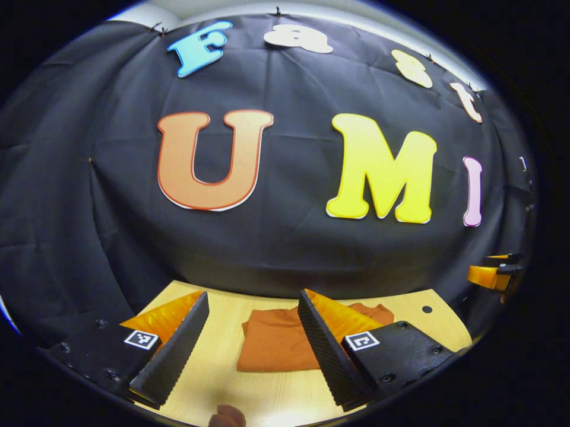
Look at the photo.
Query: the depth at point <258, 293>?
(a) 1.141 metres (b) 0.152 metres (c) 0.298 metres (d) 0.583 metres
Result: (d)
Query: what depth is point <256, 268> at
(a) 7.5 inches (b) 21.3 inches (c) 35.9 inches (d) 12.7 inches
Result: (b)
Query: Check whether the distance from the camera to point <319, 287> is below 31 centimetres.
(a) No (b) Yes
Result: (a)
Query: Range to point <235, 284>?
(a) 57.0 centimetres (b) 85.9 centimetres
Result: (a)
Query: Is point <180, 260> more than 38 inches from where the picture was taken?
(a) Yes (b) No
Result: (b)
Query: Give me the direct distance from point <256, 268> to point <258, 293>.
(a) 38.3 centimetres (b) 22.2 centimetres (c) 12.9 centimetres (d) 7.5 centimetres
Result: (c)
